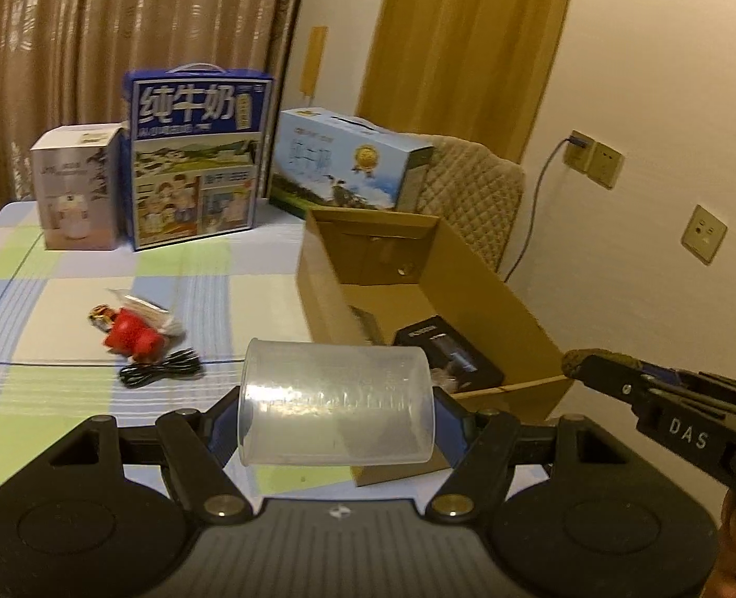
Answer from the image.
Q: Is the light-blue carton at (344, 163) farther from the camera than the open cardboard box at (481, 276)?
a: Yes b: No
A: a: Yes
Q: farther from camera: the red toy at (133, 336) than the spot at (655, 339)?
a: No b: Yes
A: a: No
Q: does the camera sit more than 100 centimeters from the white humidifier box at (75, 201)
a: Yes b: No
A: b: No
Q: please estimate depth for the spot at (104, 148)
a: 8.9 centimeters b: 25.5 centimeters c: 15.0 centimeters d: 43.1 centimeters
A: d: 43.1 centimeters
